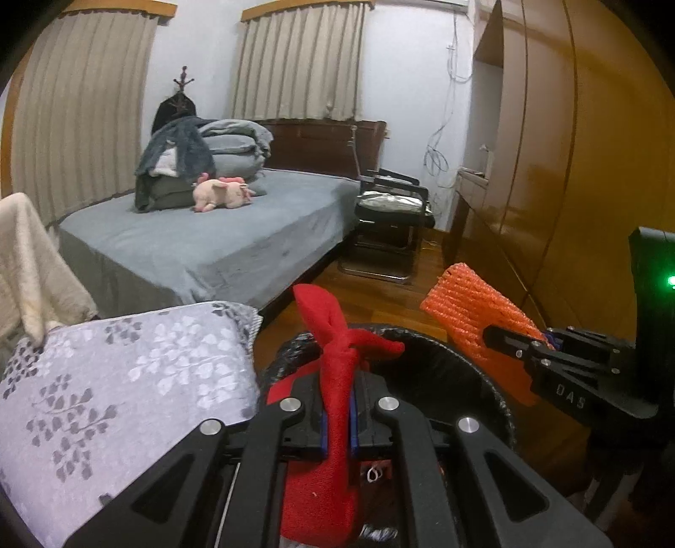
Which is closer: the black chair located at (392, 224), the grey bed located at (203, 245)?
Answer:
the grey bed
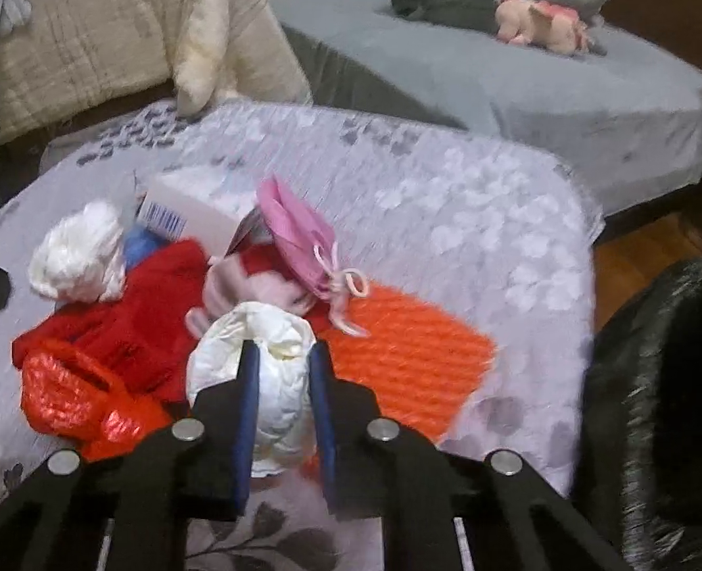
Which is closer: the quilt located at (467, 220), the spot at pixel (605, 284)?
Answer:
the quilt located at (467, 220)
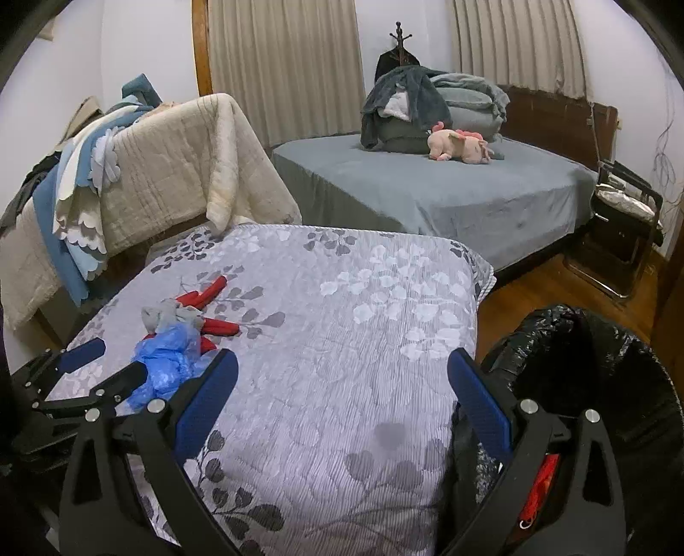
Which is closer: the spot at pixel (442, 67), the spot at pixel (259, 221)?
Answer:
the spot at pixel (259, 221)
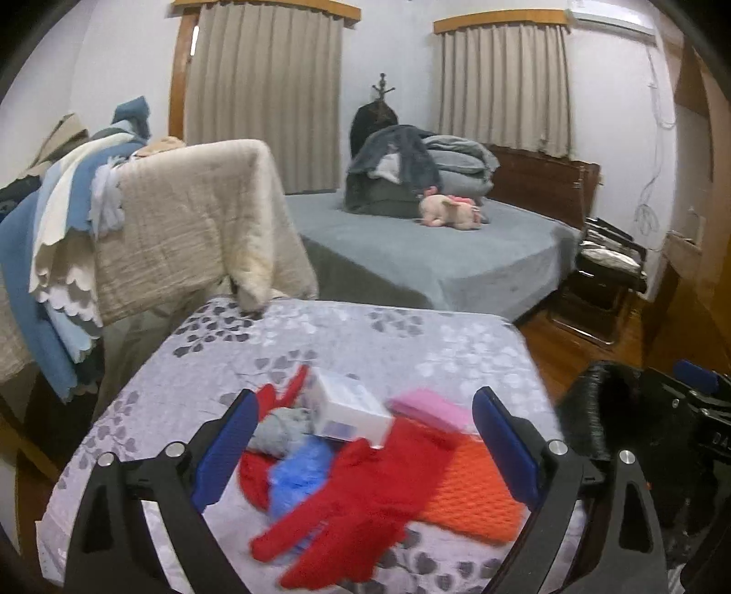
Which is closer: the grey bed located at (434, 256), the grey floral tablecloth located at (366, 338)?
Answer:
the grey floral tablecloth
